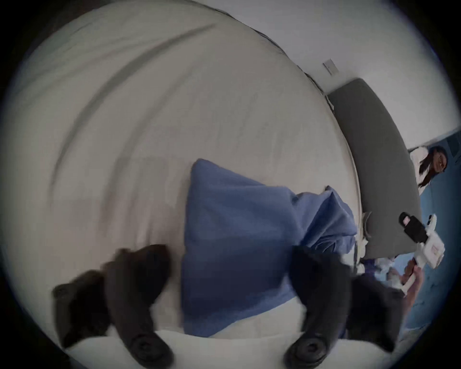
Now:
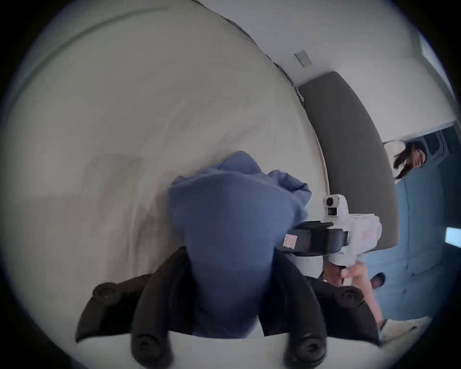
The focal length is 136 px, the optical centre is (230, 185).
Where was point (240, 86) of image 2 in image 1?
[297, 112]
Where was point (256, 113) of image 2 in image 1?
[310, 135]
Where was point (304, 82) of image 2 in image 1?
[333, 89]
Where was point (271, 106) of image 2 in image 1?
[316, 125]
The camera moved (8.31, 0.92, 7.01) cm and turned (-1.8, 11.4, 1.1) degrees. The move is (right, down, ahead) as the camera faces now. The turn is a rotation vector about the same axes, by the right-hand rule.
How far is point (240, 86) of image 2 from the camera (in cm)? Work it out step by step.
In image 1: (297, 112)
Lens distortion: too large to triangulate
Estimated depth ~ 23.2 cm
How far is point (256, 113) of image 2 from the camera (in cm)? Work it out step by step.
In image 1: (310, 135)
Lens distortion: too large to triangulate
Estimated depth ~ 24.7 cm
